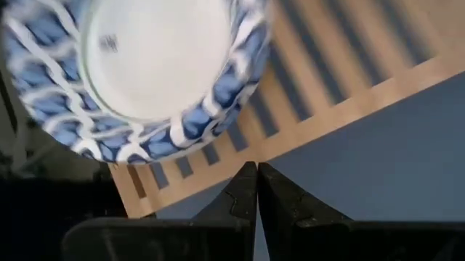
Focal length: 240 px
- forward distance from the jaw tips along the gripper's axis to the patterned dish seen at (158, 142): 1.8 centimetres.
- shift to point the gripper at the patterned dish: Left by 5.2 centimetres; up by 0.7 centimetres.
